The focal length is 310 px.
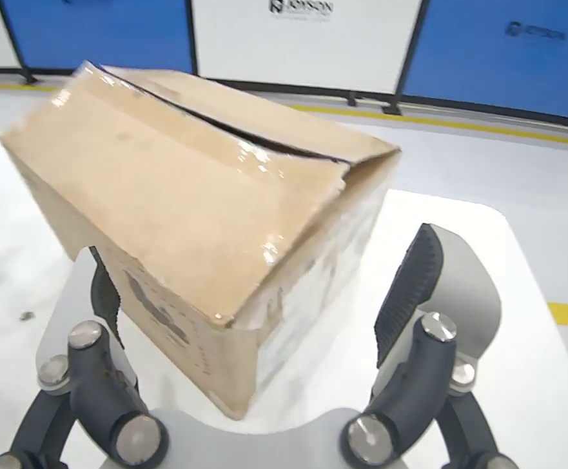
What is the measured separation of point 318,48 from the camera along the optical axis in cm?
206.5

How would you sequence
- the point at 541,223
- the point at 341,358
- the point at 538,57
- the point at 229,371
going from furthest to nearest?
the point at 538,57 → the point at 541,223 → the point at 341,358 → the point at 229,371

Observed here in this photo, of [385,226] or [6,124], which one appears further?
[6,124]

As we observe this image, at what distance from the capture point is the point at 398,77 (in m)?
2.147

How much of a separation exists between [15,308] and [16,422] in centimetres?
12.7

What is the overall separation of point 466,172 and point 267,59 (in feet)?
4.918

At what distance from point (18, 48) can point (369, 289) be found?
124.08 inches

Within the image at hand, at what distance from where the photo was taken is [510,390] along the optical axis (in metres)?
0.309

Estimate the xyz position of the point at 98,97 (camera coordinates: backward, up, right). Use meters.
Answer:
(-0.280, 0.128, -0.181)

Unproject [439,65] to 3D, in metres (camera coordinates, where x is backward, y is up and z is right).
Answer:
(-2.071, 1.125, 1.047)

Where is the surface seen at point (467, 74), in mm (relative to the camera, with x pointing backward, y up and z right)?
(-2087, 1071, 1245)

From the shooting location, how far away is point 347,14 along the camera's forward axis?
6.287 feet

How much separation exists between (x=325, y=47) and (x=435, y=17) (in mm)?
710

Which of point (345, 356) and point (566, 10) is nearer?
point (345, 356)

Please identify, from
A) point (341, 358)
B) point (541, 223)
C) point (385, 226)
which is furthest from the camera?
point (541, 223)

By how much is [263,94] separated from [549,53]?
1941 millimetres

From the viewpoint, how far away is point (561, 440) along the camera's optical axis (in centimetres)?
27.9

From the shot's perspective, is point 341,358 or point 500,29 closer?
point 341,358

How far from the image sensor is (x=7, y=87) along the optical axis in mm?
2186

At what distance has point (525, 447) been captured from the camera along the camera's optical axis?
0.902 feet

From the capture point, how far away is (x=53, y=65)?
2.216m

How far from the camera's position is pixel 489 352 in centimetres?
33.6

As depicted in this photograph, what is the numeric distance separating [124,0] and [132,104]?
7.849 ft
